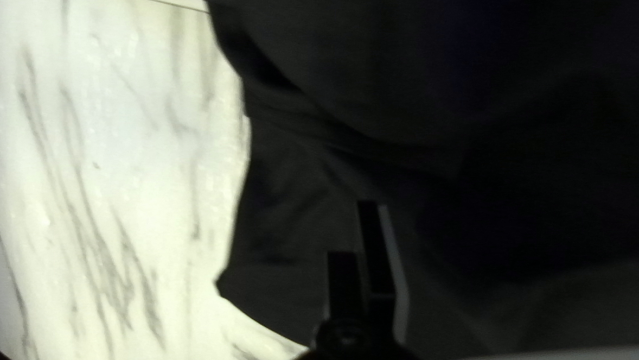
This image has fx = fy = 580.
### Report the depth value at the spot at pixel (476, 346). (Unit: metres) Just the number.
0.20

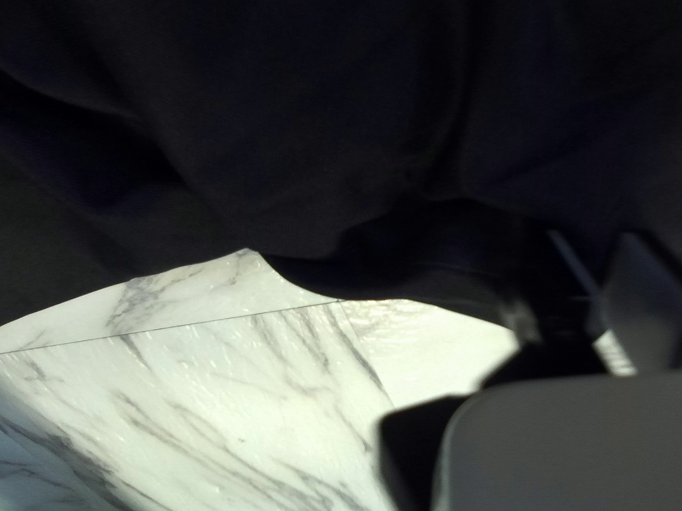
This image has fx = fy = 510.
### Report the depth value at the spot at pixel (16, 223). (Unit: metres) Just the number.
0.23

